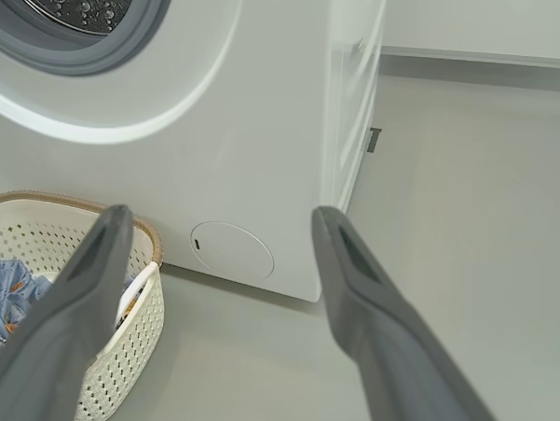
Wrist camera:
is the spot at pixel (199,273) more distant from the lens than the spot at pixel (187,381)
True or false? True
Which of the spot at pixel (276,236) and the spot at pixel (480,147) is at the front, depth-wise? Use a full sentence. Comparing how far the spot at pixel (276,236) and the spot at pixel (480,147) are from the camera, the nearer is the spot at pixel (276,236).
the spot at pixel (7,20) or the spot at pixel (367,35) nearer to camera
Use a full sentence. Of the spot at pixel (7,20) and the spot at pixel (367,35), the one in front from the camera's view is the spot at pixel (7,20).
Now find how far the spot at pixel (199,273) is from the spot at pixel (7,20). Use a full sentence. The Euclidean distance from the spot at pixel (7,20) to the spot at pixel (199,273) measures 41.0 cm.
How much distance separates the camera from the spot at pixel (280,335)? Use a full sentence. Measured from the camera, the spot at pixel (280,335) is 58.4 cm away.
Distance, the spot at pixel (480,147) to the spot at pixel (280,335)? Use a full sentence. The distance of the spot at pixel (480,147) from the spot at pixel (280,335) is about 55.0 cm.
